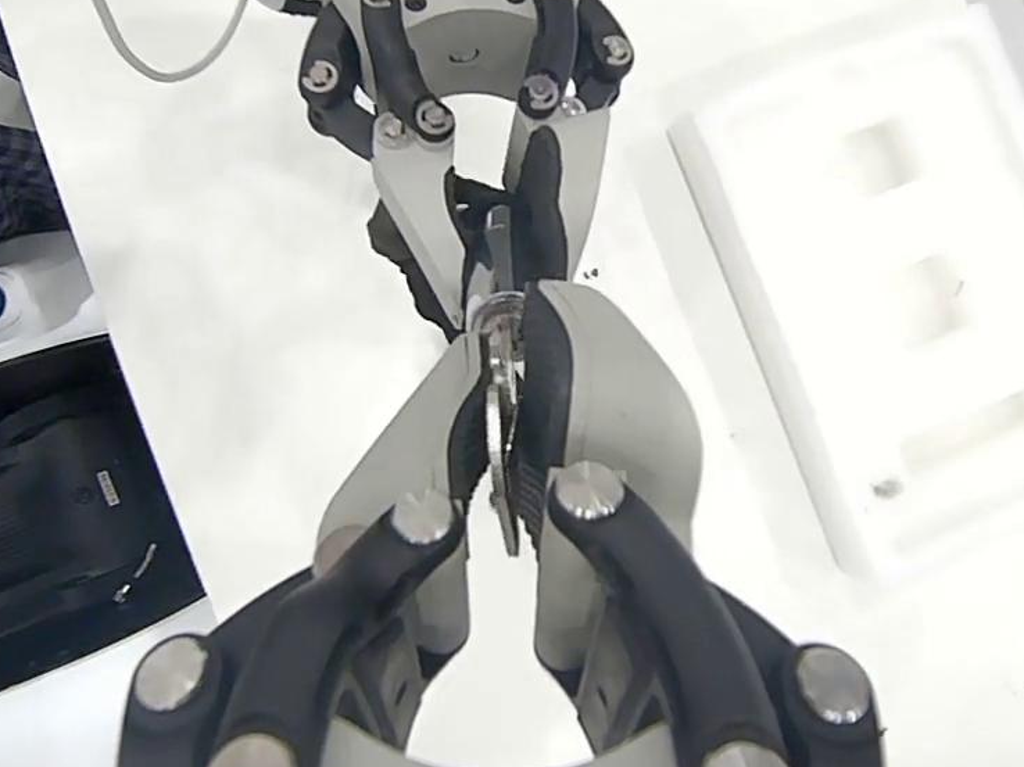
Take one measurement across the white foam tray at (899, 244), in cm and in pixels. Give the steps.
Real size ≈ 30.7 cm
Opposite edges: (822, 48), (1009, 527)
Size in pixels = √((1009 − 822)² + (527 − 48)²) = 514 px
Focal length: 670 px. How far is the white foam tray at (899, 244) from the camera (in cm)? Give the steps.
Depth = focal length × real size / size in pixels = 670 × 30.7 / 514 = 40.0 cm
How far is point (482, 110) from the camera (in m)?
0.414
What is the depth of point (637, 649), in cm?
7.5
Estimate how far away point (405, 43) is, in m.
0.164
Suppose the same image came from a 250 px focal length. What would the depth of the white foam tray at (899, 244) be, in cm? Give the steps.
Depth = focal length × real size / size in pixels = 250 × 30.7 / 514 = 14.9 cm
